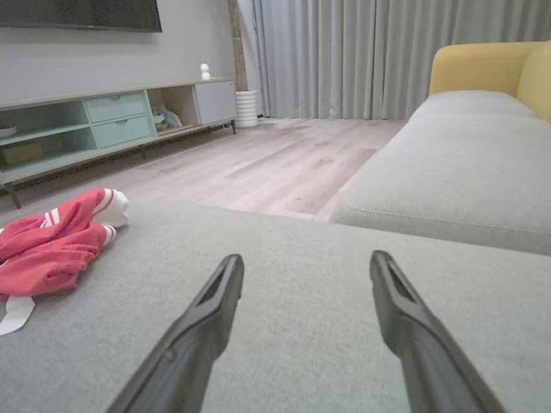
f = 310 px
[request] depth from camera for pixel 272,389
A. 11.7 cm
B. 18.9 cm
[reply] B
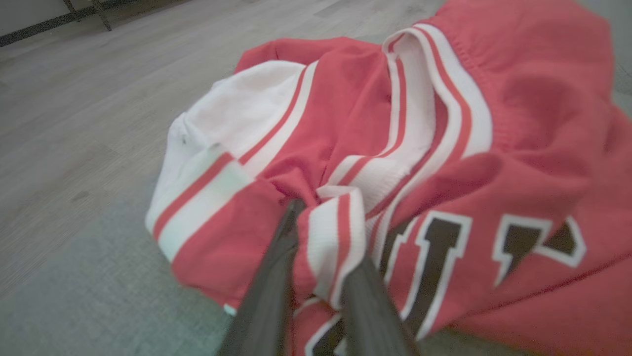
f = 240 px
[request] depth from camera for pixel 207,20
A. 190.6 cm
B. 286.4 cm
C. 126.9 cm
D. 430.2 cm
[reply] C
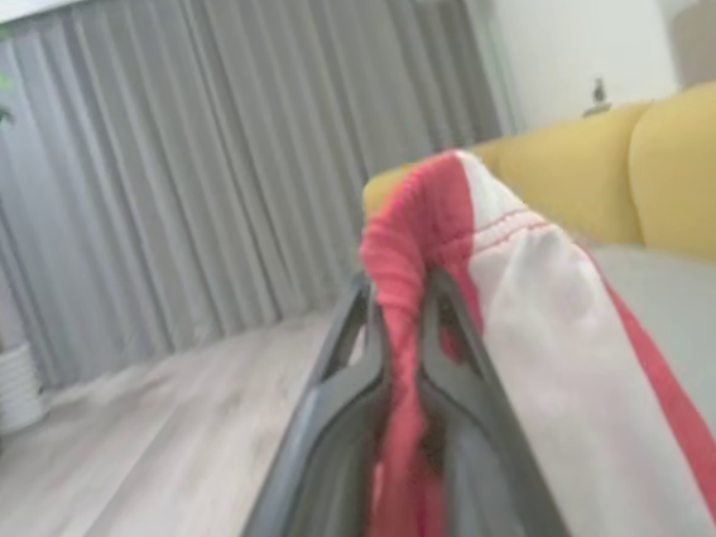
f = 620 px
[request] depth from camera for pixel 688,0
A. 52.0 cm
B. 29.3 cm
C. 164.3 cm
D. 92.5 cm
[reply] C
